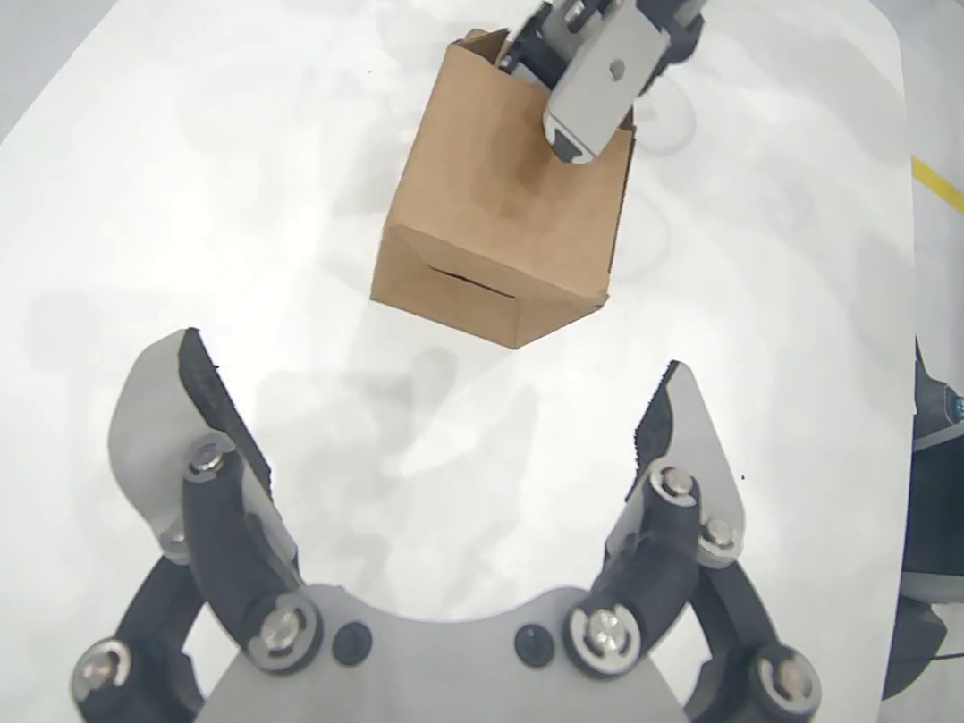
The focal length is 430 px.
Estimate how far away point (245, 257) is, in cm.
19.9
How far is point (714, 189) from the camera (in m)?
0.29
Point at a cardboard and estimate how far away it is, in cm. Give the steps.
Position in the image: (498, 239)
Endpoints: (409, 155), (617, 228)
Size in pixels = √((617 − 409)² + (228 − 155)²) = 220 px
Real size ≈ 7.9 cm
Distance from the camera = focal length × real size / size in pixels = 430 × 7.9 / 220 = 15.4 cm
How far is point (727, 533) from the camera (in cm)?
7.7
